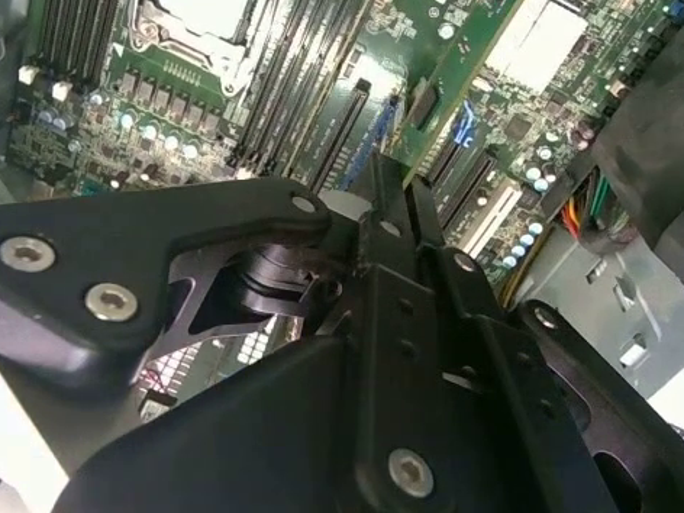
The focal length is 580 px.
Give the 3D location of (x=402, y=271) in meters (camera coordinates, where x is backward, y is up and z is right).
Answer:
(-0.111, -0.003, 0.012)

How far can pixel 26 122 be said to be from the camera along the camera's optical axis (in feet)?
1.161

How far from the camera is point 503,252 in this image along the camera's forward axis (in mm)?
357

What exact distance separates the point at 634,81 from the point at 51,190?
1.112ft

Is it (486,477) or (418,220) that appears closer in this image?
(486,477)

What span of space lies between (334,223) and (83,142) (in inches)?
11.43

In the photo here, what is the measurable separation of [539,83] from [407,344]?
0.247m

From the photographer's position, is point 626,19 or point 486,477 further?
point 626,19

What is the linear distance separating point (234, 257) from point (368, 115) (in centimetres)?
23.0

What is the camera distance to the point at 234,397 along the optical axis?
0.072m

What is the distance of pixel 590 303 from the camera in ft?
0.927

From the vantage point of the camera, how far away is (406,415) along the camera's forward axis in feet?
0.236

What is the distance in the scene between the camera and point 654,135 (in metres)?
0.239

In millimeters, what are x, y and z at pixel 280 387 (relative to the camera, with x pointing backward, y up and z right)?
(-76, -17, -8)

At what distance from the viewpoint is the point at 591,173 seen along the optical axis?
29.9cm

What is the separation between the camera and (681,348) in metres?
0.213

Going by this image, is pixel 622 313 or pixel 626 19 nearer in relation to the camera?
pixel 622 313

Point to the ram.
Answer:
[478,31]
